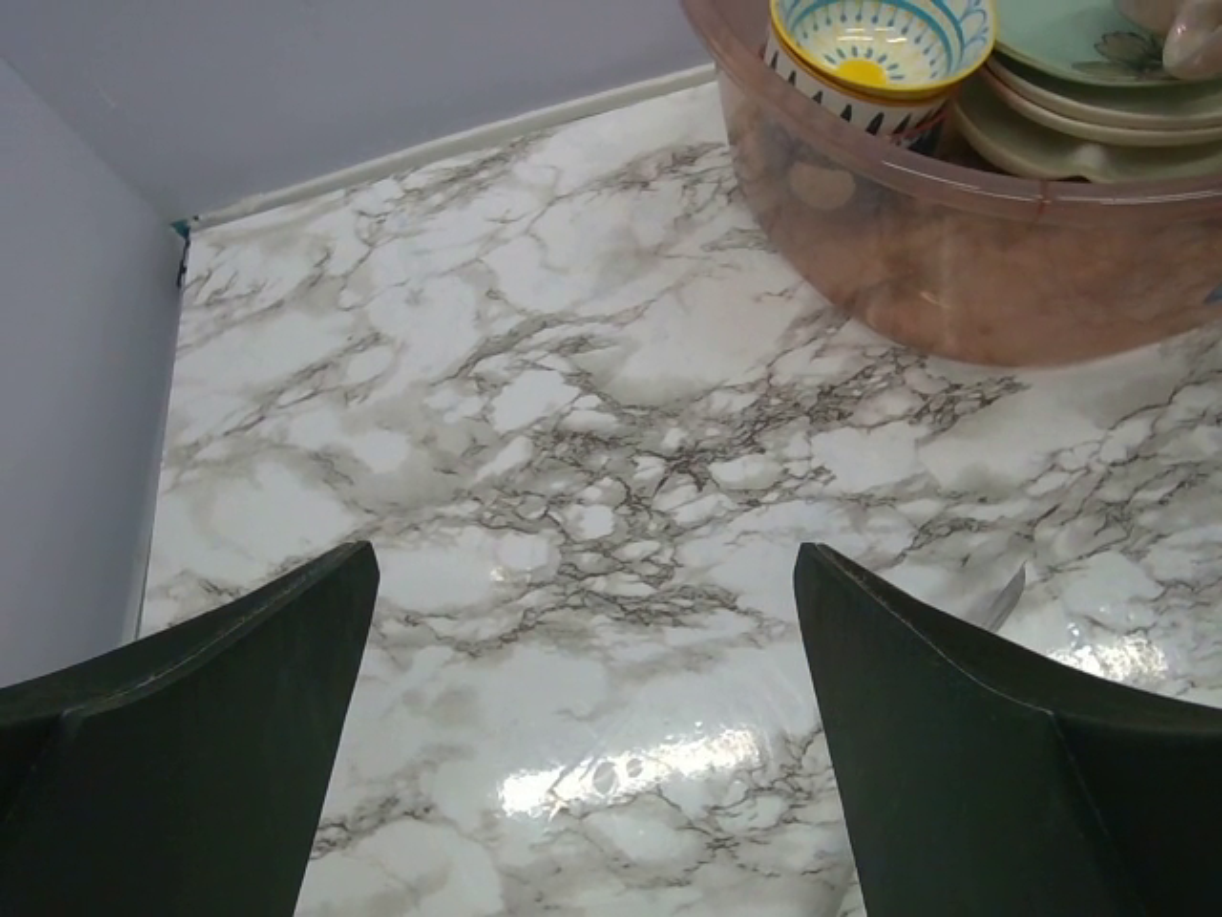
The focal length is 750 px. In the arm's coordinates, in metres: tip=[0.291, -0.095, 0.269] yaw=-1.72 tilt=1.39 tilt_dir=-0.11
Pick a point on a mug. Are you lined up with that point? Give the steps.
Mug: at (1186, 29)
Going straight down, the gripper lands at: (698, 752)
Error right in the image ≈ 0.270 m
Error up in the image ≈ 0.312 m
Image right, in the arm's axes = (cos(yaw), sin(yaw)) = (cos(-1.72), sin(-1.72)) = (-0.149, -0.989)
Image up, in the arm's axes = (-sin(yaw), cos(yaw)) = (0.989, -0.149)
Move = error right × image right + error up × image up = 0.270 × (-0.149, -0.989) + 0.312 × (0.989, -0.149) = (0.268, -0.314) m
New position = tip + move = (0.291, -0.095) + (0.268, -0.314) = (0.559, -0.409) m
Length of the move = √(0.268² + (-0.314)²) = 0.413 m
Lined up (within 0.02 m)? 0.413 ≥ 0.02, so no
